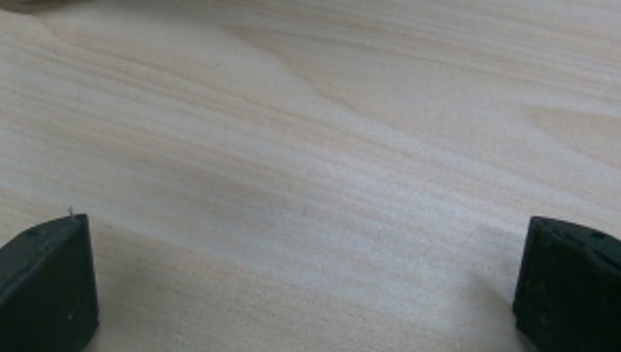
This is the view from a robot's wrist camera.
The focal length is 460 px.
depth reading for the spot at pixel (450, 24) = 14.8 centimetres
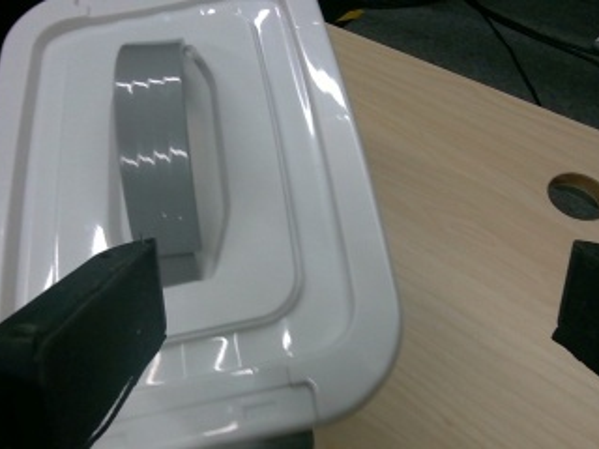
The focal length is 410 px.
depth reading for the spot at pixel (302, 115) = 19.3 centimetres
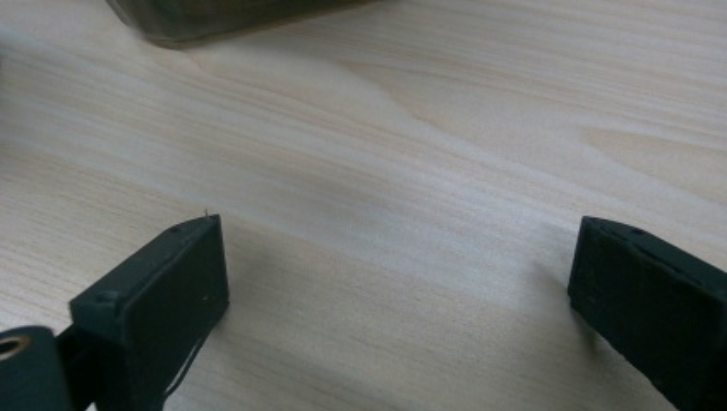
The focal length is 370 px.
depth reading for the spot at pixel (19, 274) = 10.2 centimetres
